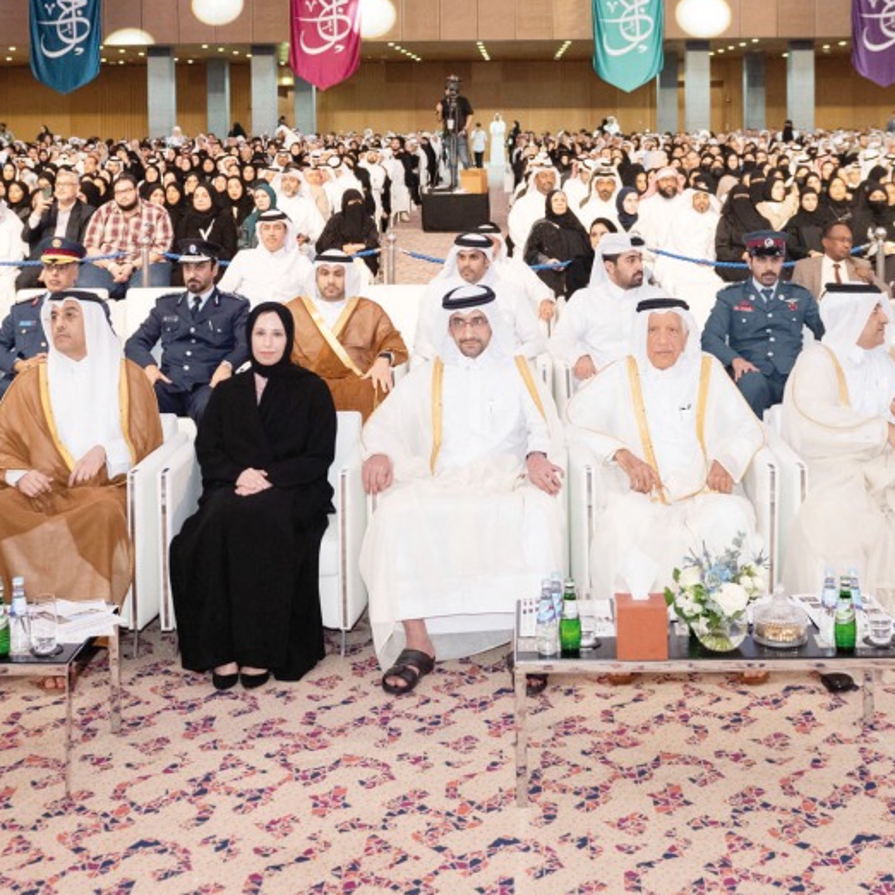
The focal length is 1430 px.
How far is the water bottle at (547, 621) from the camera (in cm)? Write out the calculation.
Opposite edges: (551, 573), (547, 658)
Actual size: about 21.8 cm
Size in the image = sqrt((551 - 547)^2 + (658 - 573)^2) = 85 px
Distance from the camera = focal length * actual size / size in the image = 1430 * 21.8 / 85 = 366.8 cm
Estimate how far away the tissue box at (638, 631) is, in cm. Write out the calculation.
Opposite edges: (648, 594), (648, 661)
Actual size: about 16.5 cm
Size in the image = 661 - 594 = 67 px
Distance from the camera = focal length * actual size / size in the image = 1430 * 16.5 / 67 = 352.2 cm
